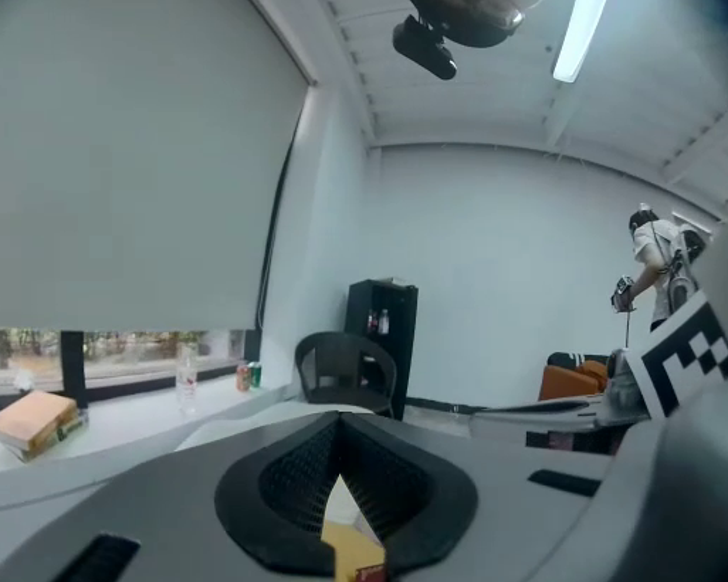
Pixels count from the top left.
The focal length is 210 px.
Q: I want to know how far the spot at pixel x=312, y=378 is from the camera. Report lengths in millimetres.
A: That's 1136 mm.
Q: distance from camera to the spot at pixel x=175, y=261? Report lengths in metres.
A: Roughly 0.656 m from the viewpoint.
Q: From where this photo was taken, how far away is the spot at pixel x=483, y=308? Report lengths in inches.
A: Looks like 74.6 in.
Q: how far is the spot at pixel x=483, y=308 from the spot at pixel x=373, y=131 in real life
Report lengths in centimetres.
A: Approximately 220.2 cm.
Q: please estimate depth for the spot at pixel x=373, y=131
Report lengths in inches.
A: It's about 84.4 in away.
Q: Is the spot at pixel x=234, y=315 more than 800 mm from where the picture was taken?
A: yes
